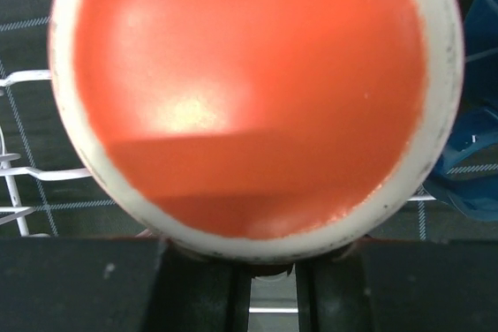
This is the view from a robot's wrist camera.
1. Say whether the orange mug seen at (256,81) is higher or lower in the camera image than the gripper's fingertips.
higher
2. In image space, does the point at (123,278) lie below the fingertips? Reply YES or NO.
YES
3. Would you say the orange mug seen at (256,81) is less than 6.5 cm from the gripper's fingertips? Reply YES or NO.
NO
